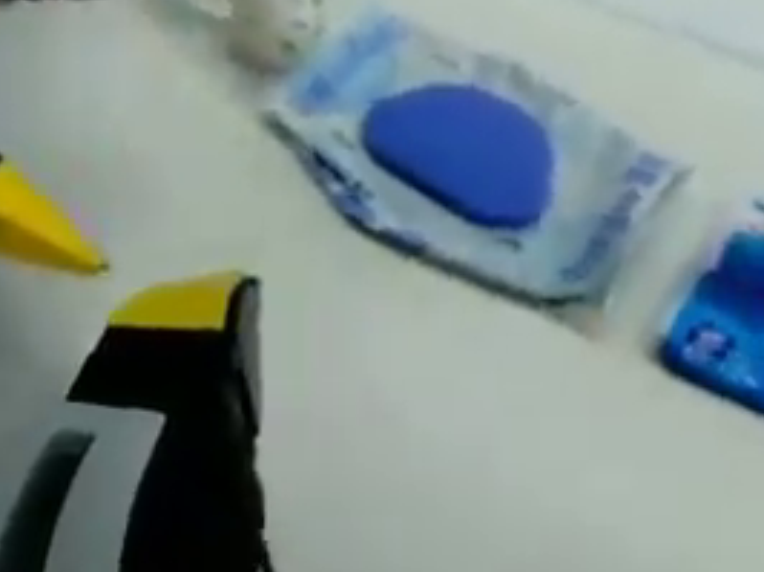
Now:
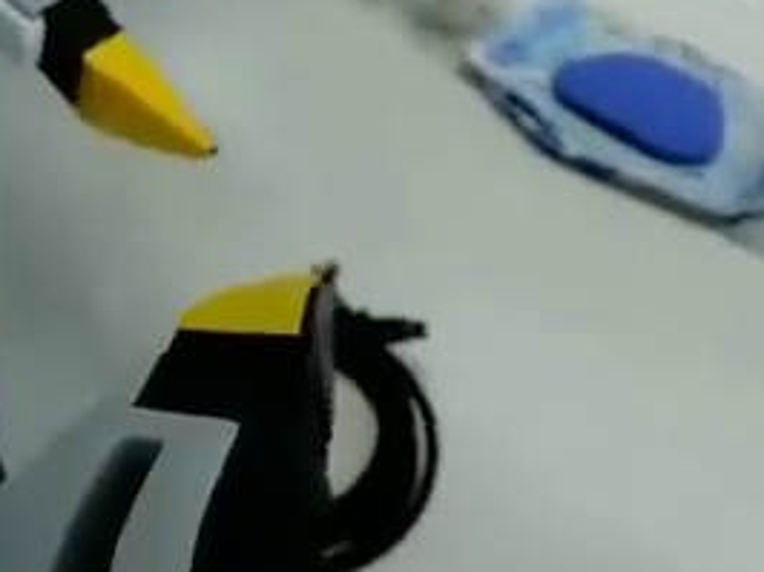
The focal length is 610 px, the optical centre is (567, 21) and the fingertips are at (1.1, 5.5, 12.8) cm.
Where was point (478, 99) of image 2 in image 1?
[284, 154]
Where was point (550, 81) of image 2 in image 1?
[358, 131]
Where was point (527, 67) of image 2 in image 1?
[333, 115]
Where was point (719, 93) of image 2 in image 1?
[549, 129]
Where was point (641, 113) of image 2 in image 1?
[458, 166]
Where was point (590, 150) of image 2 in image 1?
[398, 220]
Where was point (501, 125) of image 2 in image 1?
[308, 186]
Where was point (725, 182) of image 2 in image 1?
[547, 254]
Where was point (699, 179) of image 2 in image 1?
[518, 251]
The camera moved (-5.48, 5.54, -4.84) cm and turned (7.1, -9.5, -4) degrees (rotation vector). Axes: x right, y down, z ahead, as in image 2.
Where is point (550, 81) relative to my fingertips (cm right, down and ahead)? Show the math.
Same point in image 1: (358, 131)
Lens distortion: small
With the camera's turn undone = (358, 131) rotated by (-7.1, 9.5, 4) degrees = (452, 193)
Parallax in y = 193 − 81 = 112 px
Pixels from centre = 193 − 21 = 172 px
Depth = (focal length × move down − pixels from centre × move ahead) / parallax = (610 × 5.54 − 172 × (-4.84)) / 112 = (3379.4 − (-832.48)) / 112 = 4211.88 / 112 = 37.6 cm
Right of the camera = (x − centre x) × depth / focal length = (550 − 567) × 37.6 / 610 = -1.0 cm
Down from the camera = (y − centre y) × depth / focal length = (81 − 21) × 37.6 / 610 = 3.7 cm
Offset = (right, down, depth) − fingertips = (-1.0, 3.7, 37.6) − (1.1, 5.5, 12.8) = (-2.1, -1.8, 24.8) cm
Would closing now pinch that exact spot? no
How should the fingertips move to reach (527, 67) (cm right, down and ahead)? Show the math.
Same point in image 1: (333, 115)
Lens distortion: noticeable, but triangulation still works here
With the camera's turn undone = (333, 115) rotated by (-7.1, 9.5, 4) degrees = (430, 175)
Parallax in y = 175 − 67 = 108 px
Pixels from centre = 175 − 21 = 154 px
Depth = (focal length × move down − pixels from centre × move ahead) / parallax = (610 × 5.54 − 154 × (-4.84)) / 108 = (3379.4 − (-745.36)) / 108 = 4124.76 / 108 = 38.2 cm
Right of the camera = (x − centre x) × depth / focal length = (527 − 567) × 38.2 / 610 = -2.5 cm
Down from the camera = (y − centre y) × depth / focal length = (67 − 21) × 38.2 / 610 = 2.9 cm
Offset = (right, down, depth) − fingertips = (-2.5, 2.9, 38.2) − (1.1, 5.5, 12.8) = (-3.6, -2.6, 25.4) cm
Would closing now pinch that exact spot? no
